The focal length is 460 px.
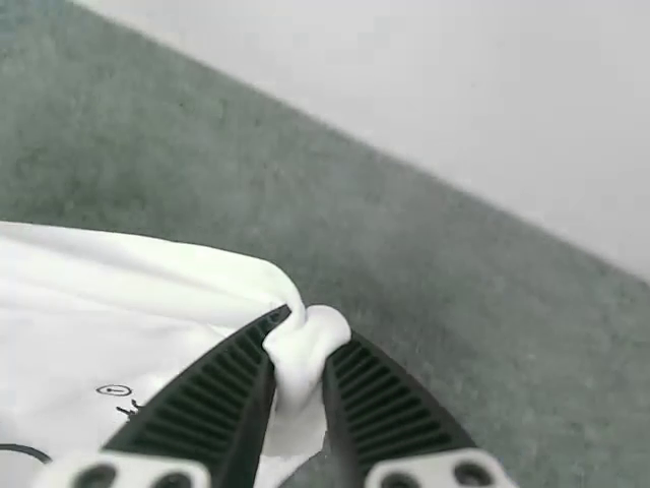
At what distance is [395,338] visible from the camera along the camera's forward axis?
0.38 metres

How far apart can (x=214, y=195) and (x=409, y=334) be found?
0.646 ft

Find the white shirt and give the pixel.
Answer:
(133, 316)

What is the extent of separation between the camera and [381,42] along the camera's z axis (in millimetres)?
347

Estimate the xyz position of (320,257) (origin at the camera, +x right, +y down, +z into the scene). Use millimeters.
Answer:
(-12, 11, 381)

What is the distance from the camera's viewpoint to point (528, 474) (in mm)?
370

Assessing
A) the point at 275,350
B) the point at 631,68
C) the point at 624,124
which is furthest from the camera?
the point at 624,124

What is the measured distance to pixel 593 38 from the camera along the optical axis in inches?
11.75

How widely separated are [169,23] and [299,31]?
0.12m

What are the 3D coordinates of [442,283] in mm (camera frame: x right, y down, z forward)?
(95, 34, 409)

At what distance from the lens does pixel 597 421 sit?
0.41m

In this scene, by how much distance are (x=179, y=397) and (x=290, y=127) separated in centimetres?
35.5

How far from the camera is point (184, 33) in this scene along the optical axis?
0.39 m

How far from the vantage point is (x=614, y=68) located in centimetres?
31.1

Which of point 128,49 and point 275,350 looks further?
point 128,49

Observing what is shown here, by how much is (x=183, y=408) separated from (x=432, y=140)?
1.211 ft

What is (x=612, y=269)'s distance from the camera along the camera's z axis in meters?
0.48
